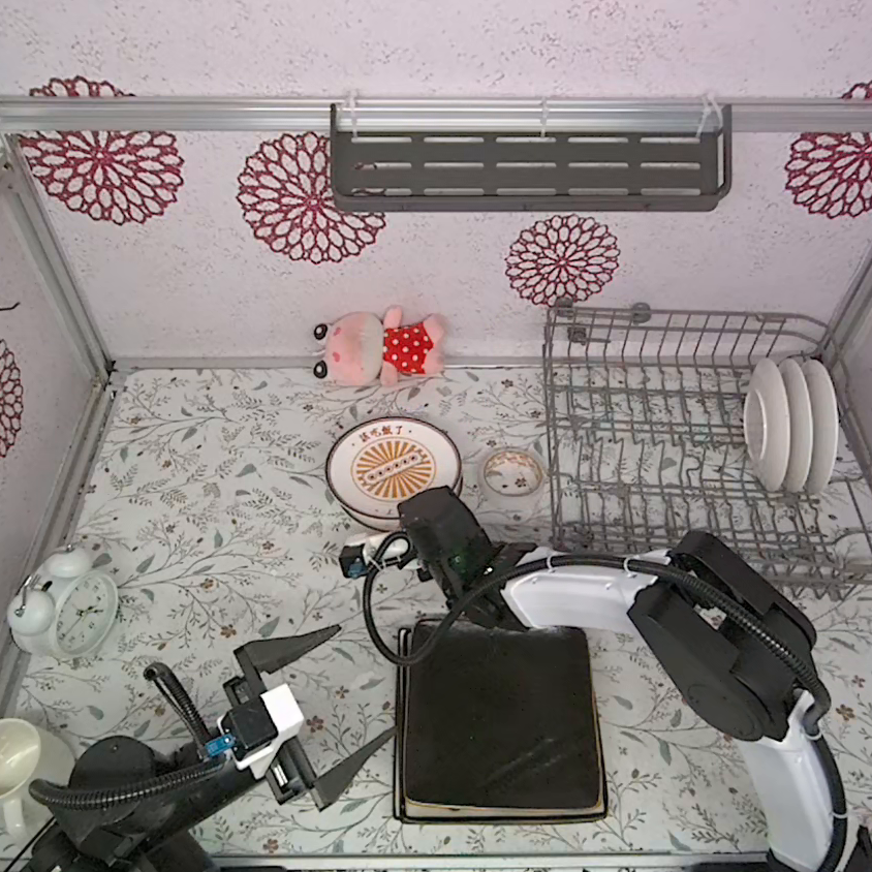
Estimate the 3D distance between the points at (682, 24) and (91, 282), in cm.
87.6
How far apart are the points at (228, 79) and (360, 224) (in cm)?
25.5
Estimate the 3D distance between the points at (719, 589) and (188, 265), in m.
0.878
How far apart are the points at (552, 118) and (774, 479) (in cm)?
53.6
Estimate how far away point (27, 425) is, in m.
1.070
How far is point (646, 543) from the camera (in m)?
1.025
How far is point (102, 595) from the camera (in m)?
0.923
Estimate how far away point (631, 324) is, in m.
1.199
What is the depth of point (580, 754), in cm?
80.6
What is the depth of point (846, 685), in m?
0.902
